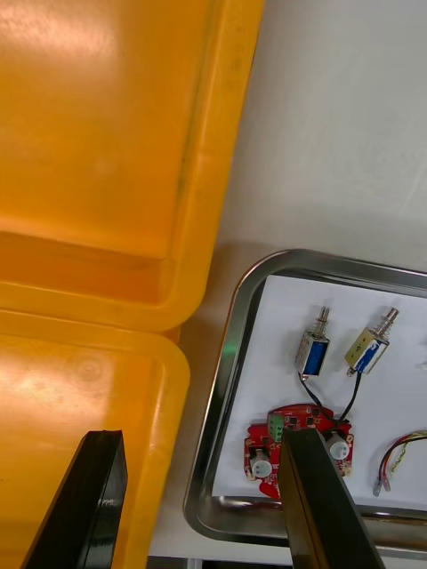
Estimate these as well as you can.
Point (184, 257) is 6.6 centimetres above the table.
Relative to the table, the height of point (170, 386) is 6.5 centimetres.
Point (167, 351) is 6.5 centimetres above the table.
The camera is 23.1 centimetres above the table.
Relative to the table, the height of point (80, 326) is 6.6 centimetres.
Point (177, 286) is 6.6 centimetres above the table.
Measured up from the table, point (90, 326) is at 6.6 centimetres.
